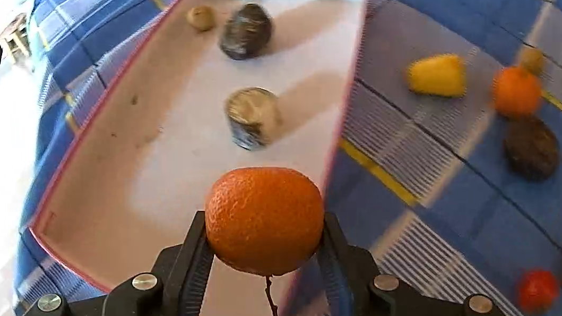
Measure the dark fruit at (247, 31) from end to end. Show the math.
True size ≈ 4.8 cm
Opposite edges: (229, 57), (264, 9)
Apparent size = √((264 − 229)² + (57 − 9)²) = 59 px
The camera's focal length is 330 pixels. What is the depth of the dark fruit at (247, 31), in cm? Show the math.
Distance from the camera = focal length × true size / apparent size = 330 × 4.8 / 59 = 26.8 cm
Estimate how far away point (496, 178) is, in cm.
17.1
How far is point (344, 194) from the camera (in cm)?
18.9
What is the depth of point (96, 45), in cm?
34.0
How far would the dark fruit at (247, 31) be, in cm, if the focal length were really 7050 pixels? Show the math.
Distance from the camera = focal length × true size / apparent size = 7050 × 4.8 / 59 = 573.6 cm
